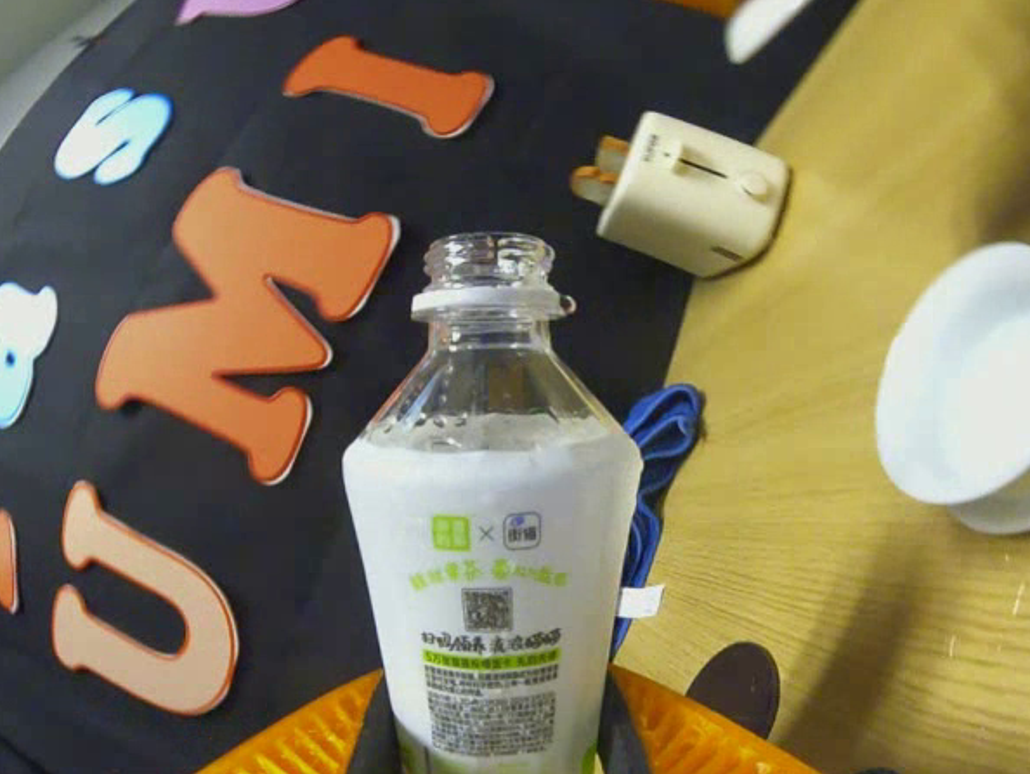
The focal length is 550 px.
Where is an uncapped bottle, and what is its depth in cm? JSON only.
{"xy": [495, 559], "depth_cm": 8.8}
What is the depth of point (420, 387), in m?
0.099
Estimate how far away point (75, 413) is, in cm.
56.3
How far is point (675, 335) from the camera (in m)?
0.615
